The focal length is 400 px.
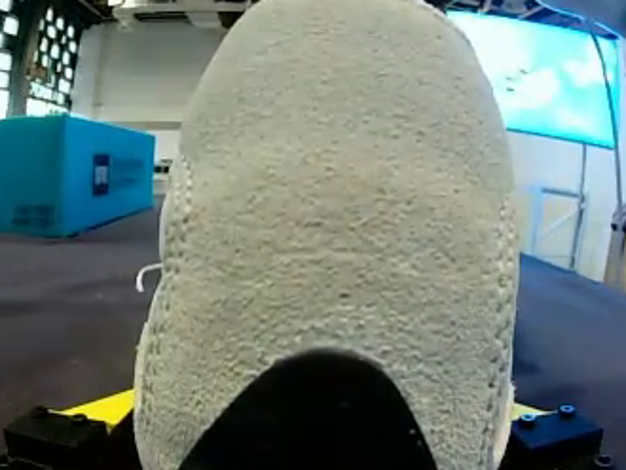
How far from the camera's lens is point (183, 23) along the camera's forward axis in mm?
5831

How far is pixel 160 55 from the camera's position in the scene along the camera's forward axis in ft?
19.209

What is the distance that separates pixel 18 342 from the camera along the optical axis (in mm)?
159

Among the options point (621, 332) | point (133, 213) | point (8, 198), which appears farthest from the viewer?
point (133, 213)

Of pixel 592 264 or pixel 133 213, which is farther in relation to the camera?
pixel 592 264

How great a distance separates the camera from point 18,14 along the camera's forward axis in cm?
424.8

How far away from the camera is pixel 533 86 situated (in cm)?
177.6

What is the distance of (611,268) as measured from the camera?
2.460m

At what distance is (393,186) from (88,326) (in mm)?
202

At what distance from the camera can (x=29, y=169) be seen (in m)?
0.364

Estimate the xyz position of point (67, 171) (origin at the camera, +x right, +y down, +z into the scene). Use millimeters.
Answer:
(-272, -72, 382)

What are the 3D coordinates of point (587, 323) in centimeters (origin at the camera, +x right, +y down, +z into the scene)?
(22.5, 7.1, 26.7)

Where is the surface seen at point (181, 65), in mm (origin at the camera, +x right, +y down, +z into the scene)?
(-2153, -2800, 5933)

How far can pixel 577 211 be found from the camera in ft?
9.043

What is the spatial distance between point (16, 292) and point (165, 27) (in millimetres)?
6984

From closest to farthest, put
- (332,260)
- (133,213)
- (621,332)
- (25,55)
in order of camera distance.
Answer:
(332,260) < (621,332) < (133,213) < (25,55)

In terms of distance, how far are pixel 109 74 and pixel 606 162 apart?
6.947 m

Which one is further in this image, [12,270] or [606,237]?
[606,237]

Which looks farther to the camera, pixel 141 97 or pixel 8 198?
pixel 141 97

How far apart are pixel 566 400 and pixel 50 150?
0.493m

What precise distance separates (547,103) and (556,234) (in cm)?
162.6

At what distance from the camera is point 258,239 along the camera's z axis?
0.057m

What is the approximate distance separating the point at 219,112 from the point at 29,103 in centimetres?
693.3
